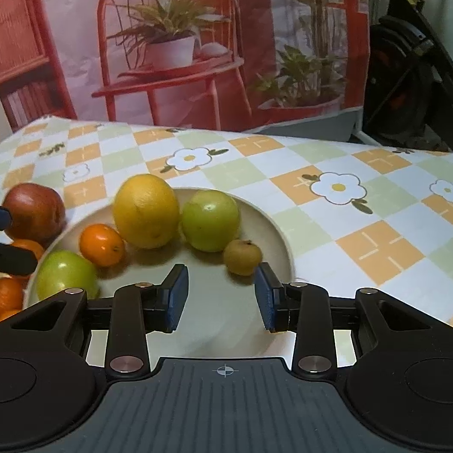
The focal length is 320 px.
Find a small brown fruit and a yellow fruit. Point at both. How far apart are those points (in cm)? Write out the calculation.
Small brown fruit: pixel (241, 254), depth ~ 21.7 cm
Yellow fruit: pixel (144, 206), depth ~ 23.4 cm
Gap in the image plane ~ 7.8 cm
Depth gap = 23.4 - 21.7 = 1.7 cm
Total distance = sqrt(gap in the image plane**2 + depth gap**2) = sqrt(7.8**2 + 1.7**2) = 8.0 cm
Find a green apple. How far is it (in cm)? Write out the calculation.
Position in the image: (211, 217)
Edge pixels: (210, 190), (210, 252)
Size in the image = 252 - 190 = 62 px
Real size ~ 4.6 cm
Distance from the camera = focal length * real size / size in the image = 320 * 4.6 / 62 = 23.7 cm
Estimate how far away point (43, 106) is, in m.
0.794
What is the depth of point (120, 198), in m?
0.240
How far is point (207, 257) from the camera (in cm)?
24.6
